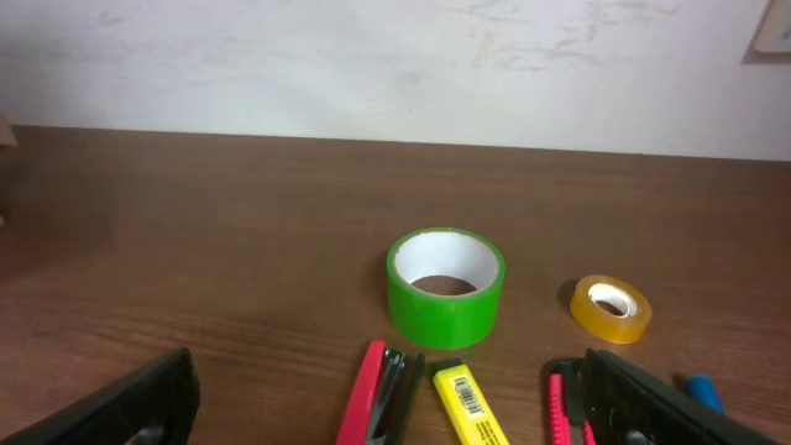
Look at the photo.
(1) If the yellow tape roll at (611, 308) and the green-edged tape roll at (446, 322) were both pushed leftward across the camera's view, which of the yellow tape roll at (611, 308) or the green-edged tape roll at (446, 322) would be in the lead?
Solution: the green-edged tape roll
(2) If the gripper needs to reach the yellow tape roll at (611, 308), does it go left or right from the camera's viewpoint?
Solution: right
